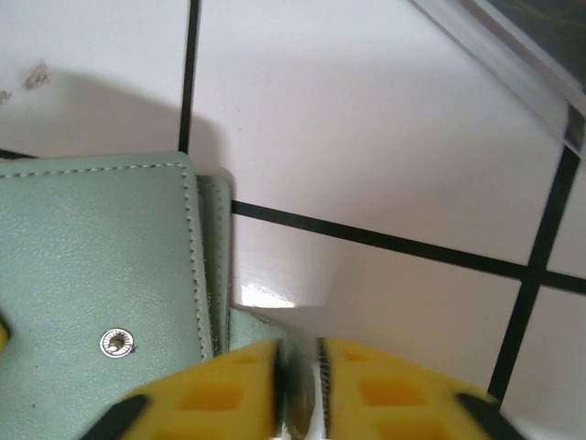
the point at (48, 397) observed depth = 11 centimetres
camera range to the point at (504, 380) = 9 centimetres
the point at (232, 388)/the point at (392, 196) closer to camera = the point at (232, 388)
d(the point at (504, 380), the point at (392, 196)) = 5 centimetres
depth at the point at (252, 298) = 11 centimetres
